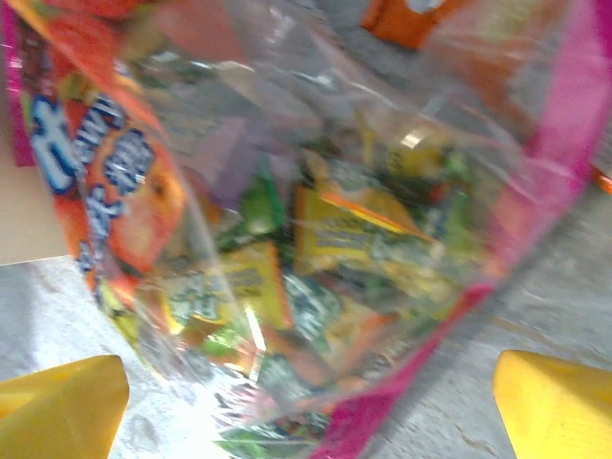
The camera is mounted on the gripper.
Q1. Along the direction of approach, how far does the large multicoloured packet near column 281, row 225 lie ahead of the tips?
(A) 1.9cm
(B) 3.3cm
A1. A

